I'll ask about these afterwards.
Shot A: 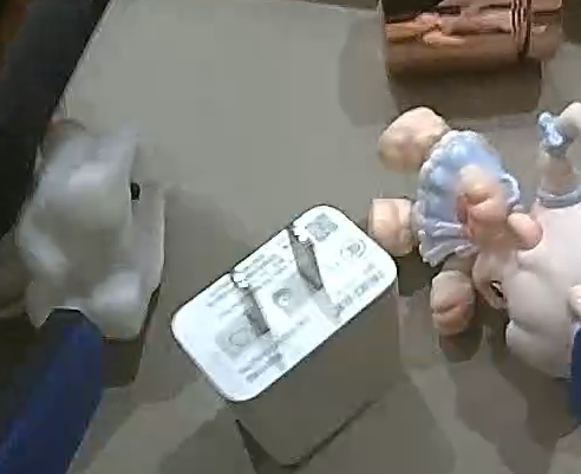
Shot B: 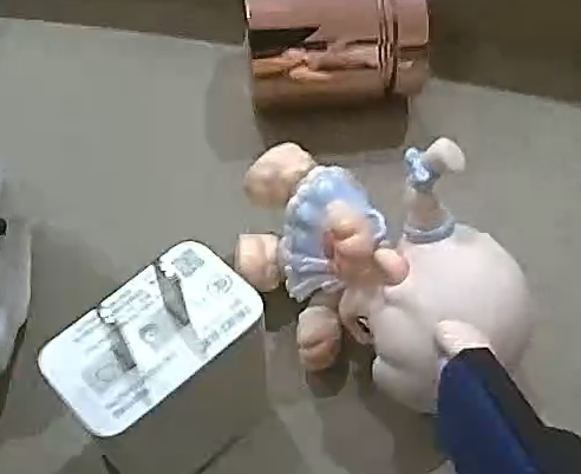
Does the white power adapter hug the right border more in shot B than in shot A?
No.
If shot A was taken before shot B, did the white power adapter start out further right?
Yes.
